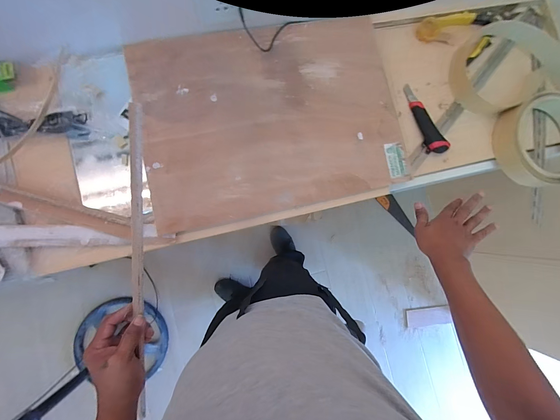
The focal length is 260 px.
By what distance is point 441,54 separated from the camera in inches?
24.85

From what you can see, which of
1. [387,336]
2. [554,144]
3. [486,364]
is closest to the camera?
[486,364]

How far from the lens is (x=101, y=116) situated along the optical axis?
516 millimetres

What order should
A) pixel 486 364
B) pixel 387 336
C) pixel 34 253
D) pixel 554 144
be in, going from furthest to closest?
pixel 387 336, pixel 554 144, pixel 34 253, pixel 486 364

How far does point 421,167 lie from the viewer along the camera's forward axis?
611mm

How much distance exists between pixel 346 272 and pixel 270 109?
1.066 metres

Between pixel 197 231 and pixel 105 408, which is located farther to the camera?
pixel 197 231

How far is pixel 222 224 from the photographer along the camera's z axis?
1.721ft

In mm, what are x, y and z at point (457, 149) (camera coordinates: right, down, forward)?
(424, -145, 624)

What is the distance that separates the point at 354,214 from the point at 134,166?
3.909 ft

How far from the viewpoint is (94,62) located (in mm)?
551

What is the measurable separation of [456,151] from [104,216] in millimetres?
775

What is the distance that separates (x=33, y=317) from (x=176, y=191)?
129.5 centimetres

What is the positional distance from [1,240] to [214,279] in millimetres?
927

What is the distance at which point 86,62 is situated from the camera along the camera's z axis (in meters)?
0.540

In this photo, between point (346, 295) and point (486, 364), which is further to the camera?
point (346, 295)

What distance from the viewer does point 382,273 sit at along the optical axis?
139.5cm

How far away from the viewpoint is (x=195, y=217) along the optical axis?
51.9 cm

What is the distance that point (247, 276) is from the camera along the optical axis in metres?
1.333

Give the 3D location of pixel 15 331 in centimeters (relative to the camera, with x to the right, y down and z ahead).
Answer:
(-121.7, 55.8, 120.5)

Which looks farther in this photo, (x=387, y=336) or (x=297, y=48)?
(x=387, y=336)

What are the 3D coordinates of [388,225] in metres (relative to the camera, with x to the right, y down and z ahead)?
(0.590, 0.084, 1.424)

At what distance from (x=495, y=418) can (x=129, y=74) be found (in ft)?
2.599
